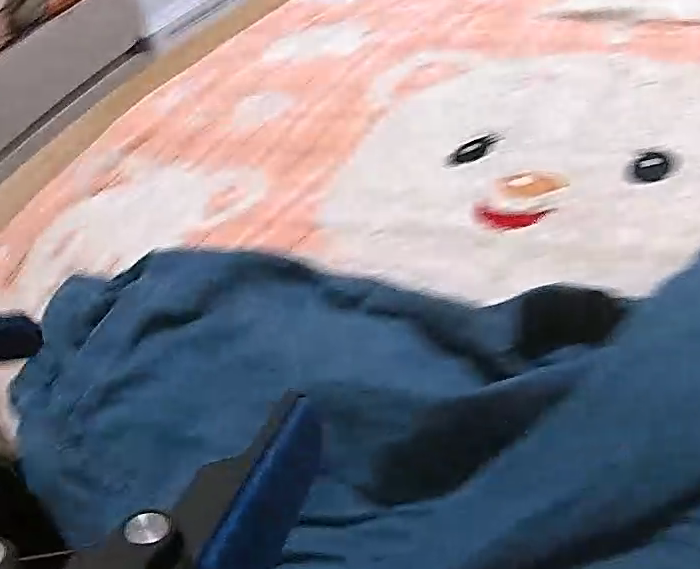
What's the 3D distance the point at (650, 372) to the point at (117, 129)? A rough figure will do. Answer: 25 in or so.
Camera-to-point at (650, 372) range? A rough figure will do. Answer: About 7 in.
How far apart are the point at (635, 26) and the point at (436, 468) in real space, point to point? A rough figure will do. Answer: The distance is about 16 in.
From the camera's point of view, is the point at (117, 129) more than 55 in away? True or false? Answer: false
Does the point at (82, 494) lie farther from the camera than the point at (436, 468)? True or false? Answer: true
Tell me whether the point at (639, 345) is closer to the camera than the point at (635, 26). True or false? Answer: true
